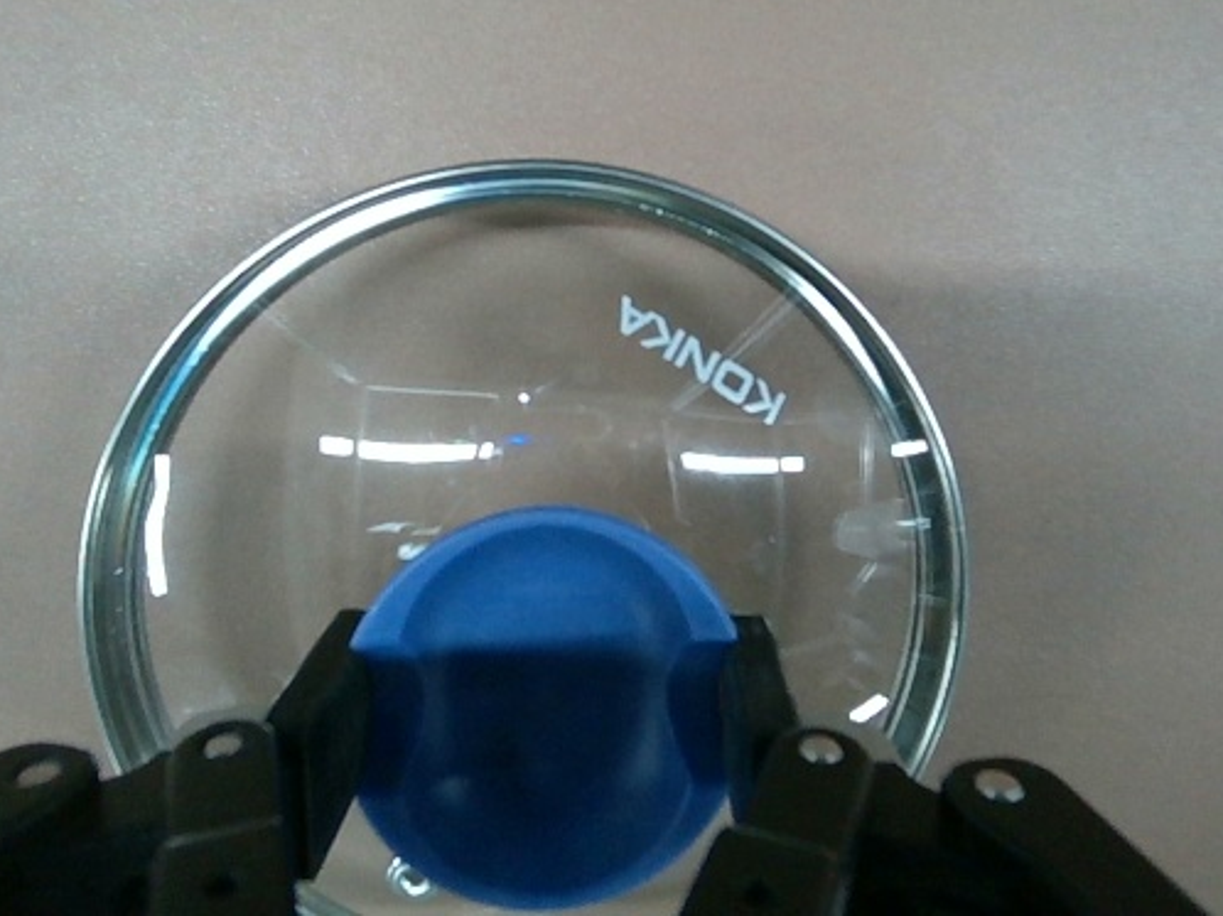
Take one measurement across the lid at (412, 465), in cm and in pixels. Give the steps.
Real size: about 16.4 cm
Edge pixels: (102, 464), (951, 467)
Size in the image = sqrt((951 - 102)^2 + (467 - 464)^2) = 849 px
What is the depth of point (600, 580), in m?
0.141
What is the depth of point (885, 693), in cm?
20.3
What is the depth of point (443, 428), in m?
0.211
